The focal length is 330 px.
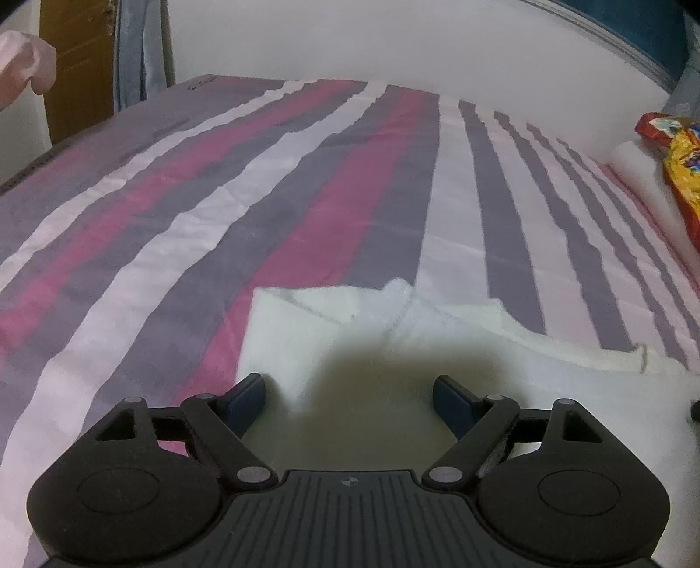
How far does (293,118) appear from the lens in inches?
19.12

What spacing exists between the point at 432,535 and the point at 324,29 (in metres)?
1.051

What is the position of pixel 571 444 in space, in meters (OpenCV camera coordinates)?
(0.055, 0.035, 0.063)

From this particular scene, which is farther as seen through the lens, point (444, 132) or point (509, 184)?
point (444, 132)

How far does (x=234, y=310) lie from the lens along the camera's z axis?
19.0 cm

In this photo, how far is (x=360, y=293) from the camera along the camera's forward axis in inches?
7.41

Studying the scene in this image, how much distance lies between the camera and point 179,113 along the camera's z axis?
0.497 m

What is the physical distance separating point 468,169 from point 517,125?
0.487m

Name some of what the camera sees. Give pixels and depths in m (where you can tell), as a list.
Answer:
- white wall [394, 44]: 0.697 m
- small white knit garment [438, 341]: 0.171 m
- striped bedsheet [219, 197]: 0.281 m
- wooden panel [75, 66]

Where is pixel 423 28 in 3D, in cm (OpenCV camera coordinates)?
(19.7, -74.8, 64.5)

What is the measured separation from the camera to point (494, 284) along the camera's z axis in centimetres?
23.4

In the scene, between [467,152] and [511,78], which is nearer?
[467,152]

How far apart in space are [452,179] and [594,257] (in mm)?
193

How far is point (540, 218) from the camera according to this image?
0.329 meters

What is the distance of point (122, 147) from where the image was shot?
0.381 meters

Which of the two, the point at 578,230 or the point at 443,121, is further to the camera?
the point at 443,121

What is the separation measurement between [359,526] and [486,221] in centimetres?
31.0

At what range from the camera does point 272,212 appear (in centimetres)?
26.9
